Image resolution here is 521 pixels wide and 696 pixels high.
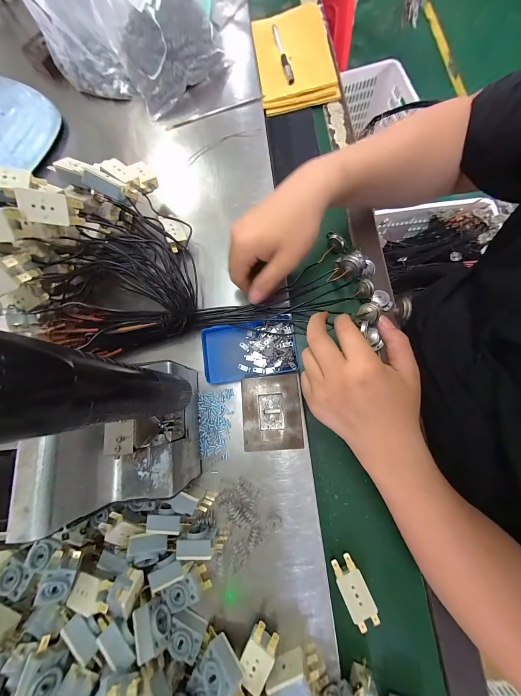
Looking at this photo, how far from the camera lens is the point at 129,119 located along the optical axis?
1.455 feet

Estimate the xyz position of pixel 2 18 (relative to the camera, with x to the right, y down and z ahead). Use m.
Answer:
(-0.583, -0.744, 0.554)

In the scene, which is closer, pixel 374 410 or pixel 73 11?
pixel 374 410

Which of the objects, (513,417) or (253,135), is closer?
(513,417)

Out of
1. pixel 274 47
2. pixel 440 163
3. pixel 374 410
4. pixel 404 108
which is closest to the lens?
pixel 374 410

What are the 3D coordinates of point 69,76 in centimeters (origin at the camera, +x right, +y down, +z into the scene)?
(-34.1, -48.4, 43.8)

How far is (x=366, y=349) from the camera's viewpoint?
21.2cm

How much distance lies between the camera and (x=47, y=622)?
22.8 centimetres

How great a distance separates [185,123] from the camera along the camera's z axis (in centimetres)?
41.0

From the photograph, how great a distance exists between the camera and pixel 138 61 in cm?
39.0

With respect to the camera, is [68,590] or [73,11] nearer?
[68,590]

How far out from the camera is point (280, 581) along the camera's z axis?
0.26 m

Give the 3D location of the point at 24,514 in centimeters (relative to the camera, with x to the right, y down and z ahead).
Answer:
(-15.3, 10.8, 15.9)

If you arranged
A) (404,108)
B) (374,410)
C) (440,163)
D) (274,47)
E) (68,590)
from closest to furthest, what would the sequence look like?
(374,410)
(68,590)
(440,163)
(274,47)
(404,108)

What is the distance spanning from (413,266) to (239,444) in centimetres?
82.4

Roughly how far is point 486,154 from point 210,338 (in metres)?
0.36

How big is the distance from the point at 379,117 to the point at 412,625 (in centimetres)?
155.2

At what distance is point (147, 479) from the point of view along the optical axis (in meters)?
0.22

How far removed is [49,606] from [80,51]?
0.76 m

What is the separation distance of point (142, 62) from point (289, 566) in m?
0.73

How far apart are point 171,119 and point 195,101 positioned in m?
0.06

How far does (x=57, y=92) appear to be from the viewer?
49.9 cm

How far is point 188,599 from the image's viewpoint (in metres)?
0.25
